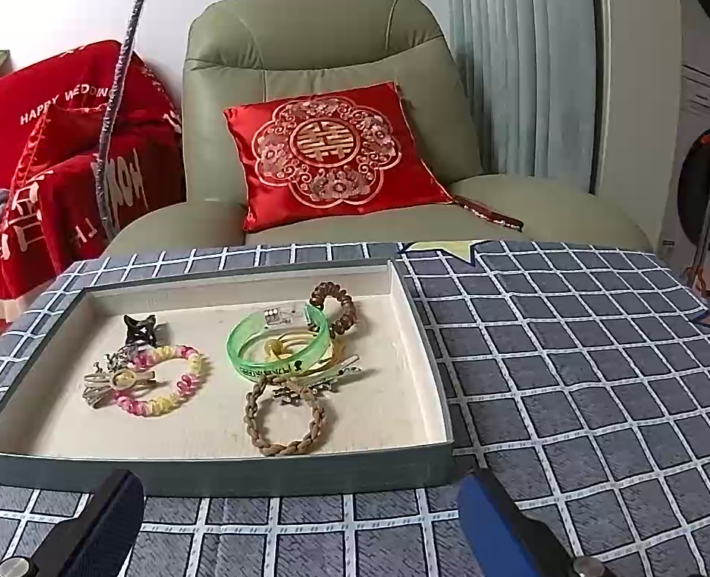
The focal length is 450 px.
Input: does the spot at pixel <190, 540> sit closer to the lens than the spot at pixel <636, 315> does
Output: Yes.
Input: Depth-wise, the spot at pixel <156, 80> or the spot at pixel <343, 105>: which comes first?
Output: The spot at pixel <343, 105>.
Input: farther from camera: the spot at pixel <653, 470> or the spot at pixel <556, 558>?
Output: The spot at pixel <653, 470>.
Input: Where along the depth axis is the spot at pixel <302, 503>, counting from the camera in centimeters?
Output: 21.7 centimetres.
